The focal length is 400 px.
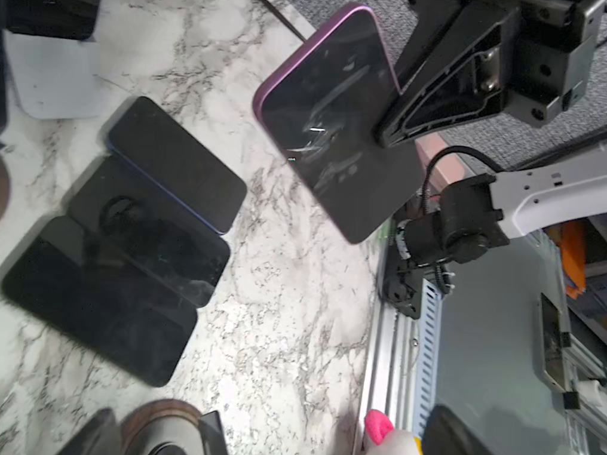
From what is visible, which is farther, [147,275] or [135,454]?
[147,275]

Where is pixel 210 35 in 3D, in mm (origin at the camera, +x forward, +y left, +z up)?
(483, 118, 226)

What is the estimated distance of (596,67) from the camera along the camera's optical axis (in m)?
0.674

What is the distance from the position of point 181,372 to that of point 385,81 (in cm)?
27.7

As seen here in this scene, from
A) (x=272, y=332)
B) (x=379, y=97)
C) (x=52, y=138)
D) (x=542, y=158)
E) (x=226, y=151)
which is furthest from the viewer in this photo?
(x=542, y=158)

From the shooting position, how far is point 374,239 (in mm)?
582

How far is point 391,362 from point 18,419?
40.1 centimetres

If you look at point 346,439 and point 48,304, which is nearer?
point 48,304

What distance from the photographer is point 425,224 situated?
22.61 inches

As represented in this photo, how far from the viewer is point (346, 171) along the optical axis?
0.236 m

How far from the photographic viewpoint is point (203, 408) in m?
0.352

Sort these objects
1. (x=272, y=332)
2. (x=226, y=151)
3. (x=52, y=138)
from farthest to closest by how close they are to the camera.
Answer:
1. (x=226, y=151)
2. (x=272, y=332)
3. (x=52, y=138)

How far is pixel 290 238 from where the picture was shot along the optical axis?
47.5cm

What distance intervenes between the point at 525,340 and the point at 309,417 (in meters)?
0.534

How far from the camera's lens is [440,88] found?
0.752 ft

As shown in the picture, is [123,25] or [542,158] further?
[542,158]

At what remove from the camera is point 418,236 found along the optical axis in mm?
577

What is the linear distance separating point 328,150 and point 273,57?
388 mm

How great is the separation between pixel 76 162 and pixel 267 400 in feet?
0.897

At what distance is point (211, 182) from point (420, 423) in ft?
1.238

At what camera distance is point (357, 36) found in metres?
0.185

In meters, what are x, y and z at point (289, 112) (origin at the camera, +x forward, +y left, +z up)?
(0.189, 0.007, 0.052)

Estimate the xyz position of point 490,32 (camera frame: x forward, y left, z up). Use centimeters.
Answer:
(20.8, -9.4, 9.4)
